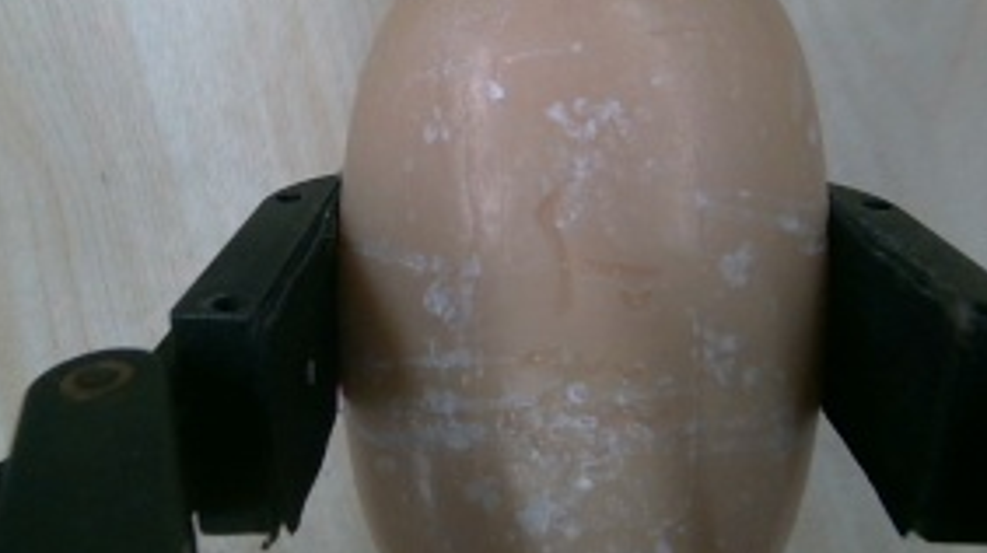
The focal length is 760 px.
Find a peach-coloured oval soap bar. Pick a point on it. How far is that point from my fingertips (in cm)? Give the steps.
Where the fingertips would meet: pixel (555, 215), depth: about 11.2 cm
Peach-coloured oval soap bar: pixel (586, 187), depth: about 6.8 cm
Forward = object depth - fingertip depth = 6.8 - 11.2 = -4.4 cm
Right of the fingertips: about -0.1 cm
Down from the fingertips: about -0.5 cm
Total distance = sqrt(forward^2 + right^2 + down^2) = sqrt((-4.4)^2 + (-0.1)^2 + (-0.5)^2) = 4.4 cm
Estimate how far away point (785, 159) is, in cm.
7.5
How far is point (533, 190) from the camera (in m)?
0.069
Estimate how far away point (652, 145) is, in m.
0.068
